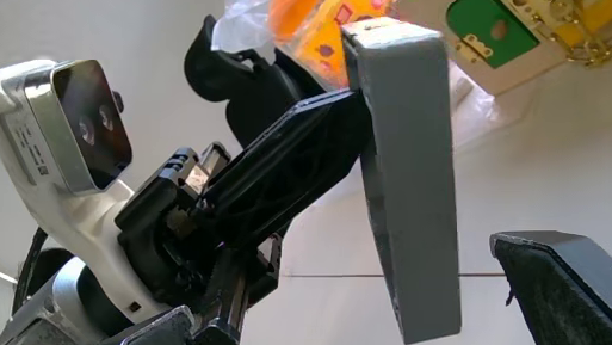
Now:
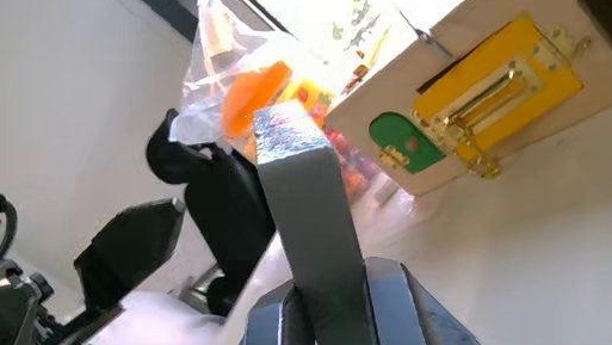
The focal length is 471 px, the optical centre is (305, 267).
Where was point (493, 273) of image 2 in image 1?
[600, 181]
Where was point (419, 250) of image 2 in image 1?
[503, 157]
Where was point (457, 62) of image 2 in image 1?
out of view
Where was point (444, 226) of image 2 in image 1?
[534, 128]
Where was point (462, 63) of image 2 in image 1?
out of view
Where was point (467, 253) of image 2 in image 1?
[565, 159]
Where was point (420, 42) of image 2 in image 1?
out of view
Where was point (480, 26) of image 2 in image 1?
out of view
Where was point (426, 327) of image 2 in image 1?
on the gripper
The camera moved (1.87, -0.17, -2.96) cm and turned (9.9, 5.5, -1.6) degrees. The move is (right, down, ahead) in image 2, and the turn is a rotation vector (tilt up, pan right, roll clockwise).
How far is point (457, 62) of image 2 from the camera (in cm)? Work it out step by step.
Same point in image 1: out of view, so can't triangulate
Depth ~ 32.5 cm
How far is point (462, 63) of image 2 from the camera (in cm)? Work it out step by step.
Same point in image 1: out of view, so can't triangulate
Depth ~ 32.3 cm
